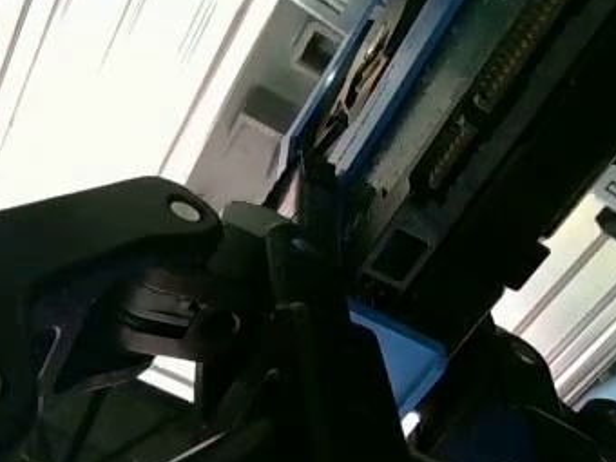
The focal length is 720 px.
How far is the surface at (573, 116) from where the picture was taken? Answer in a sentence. Along the camera's viewing axis, the surface at (573, 116) is 107 millimeters out.
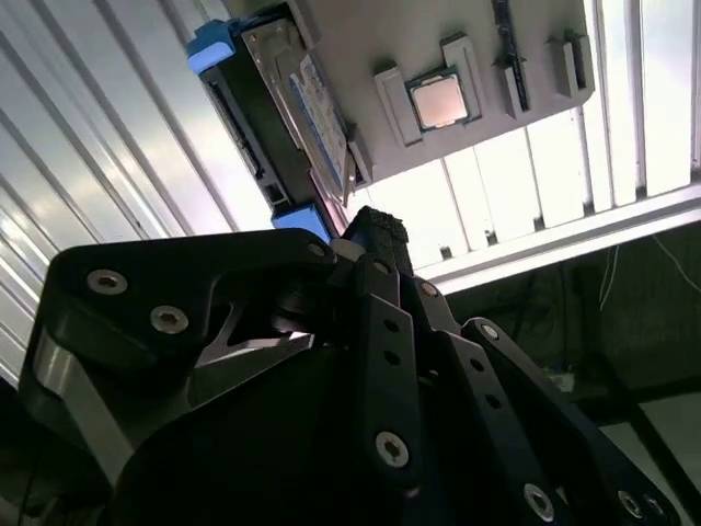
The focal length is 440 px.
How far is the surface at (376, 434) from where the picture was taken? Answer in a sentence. Along the camera's viewing axis, the surface at (376, 434) is 65 millimeters out.
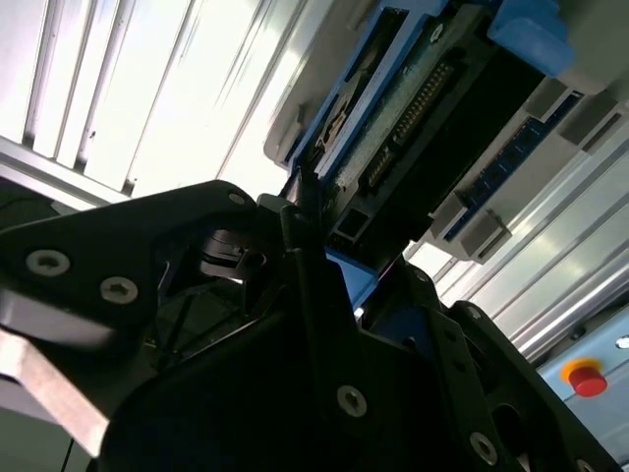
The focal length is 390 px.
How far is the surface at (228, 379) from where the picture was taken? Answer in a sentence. Along the camera's viewing axis, the surface at (228, 379) is 66 millimeters out.
